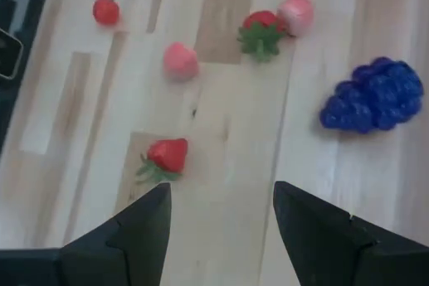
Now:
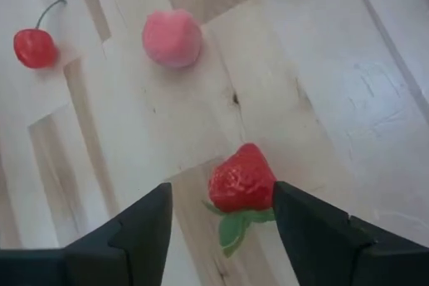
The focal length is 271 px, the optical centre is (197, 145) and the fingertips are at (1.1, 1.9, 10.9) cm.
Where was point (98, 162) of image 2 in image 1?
[101, 100]
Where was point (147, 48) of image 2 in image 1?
[164, 58]
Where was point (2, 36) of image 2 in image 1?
out of view
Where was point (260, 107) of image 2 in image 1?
[202, 125]
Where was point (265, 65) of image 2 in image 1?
[219, 106]
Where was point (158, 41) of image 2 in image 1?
[171, 59]
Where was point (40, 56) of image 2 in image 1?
[106, 18]
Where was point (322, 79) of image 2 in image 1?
[239, 130]
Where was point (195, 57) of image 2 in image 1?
[188, 78]
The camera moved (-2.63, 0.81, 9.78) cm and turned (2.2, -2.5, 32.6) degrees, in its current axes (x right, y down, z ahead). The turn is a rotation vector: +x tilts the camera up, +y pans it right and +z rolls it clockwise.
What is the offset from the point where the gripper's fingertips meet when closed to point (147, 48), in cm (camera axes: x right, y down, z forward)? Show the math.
In image 1: (164, 58)
Lens distortion: small
Corrected for the turn = (164, 58) rotated by (-2.2, 2.5, -32.6) degrees = (138, 97)
Shift in y = 97 - 48 = 49 px
Pixels from centre = 97 - 145 = -48 px
Depth = (focal length * move down - pixels from centre * move ahead) / shift = (271 * 0.81 - (-48) * 9.78) / 49 = (219.51 - (-469.44)) / 49 = 688.95 / 49 = 14.1 cm
Right of the camera = (x - centre x) * depth / focal length = (147 - 197) * 14.1 / 271 = -2.6 cm
Down from the camera = (y - centre y) * depth / focal length = (48 - 145) * 14.1 / 271 = -5.0 cm
From the fingertips = (right, down, depth) - fingertips = (-2.6, -5.0, 14.1) - (1.1, 1.9, 10.9) = (-3.7, -6.9, 3.2) cm
Would closing now pinch that exact spot? no
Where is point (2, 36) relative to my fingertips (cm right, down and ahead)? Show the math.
In image 1: out of view, so can't triangulate
Estimated depth: about 20.9 cm
Right of the camera: about -15.3 cm
Down from the camera: about -8.6 cm
From the fingertips = (right, down, depth) - fingertips = (-15.3, -8.6, 20.9) - (1.1, 1.9, 10.9) = (-16.4, -10.5, 10.0) cm
Would closing now pinch that exact spot? no
